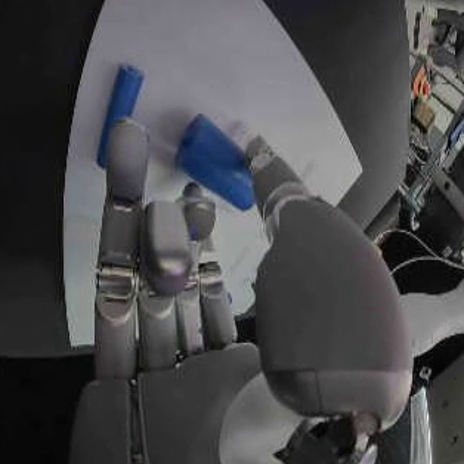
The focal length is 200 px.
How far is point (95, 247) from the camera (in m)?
0.147
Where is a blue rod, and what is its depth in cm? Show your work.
Pixel: (118, 110)
Opposite edges: (100, 166), (133, 66)
Span in the image = sqrt((133 - 100)**2 + (166 - 66)**2) = 105 px
Physical span ~ 4.8 cm
Distance from the camera = focal length * physical span / span in the image = 200 * 4.8 / 105 = 9.1 cm
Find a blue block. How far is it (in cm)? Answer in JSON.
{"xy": [217, 161], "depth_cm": 11.6}
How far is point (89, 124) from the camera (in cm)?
9.4
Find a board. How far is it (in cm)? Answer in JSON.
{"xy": [185, 42], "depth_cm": 9.3}
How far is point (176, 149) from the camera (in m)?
0.135
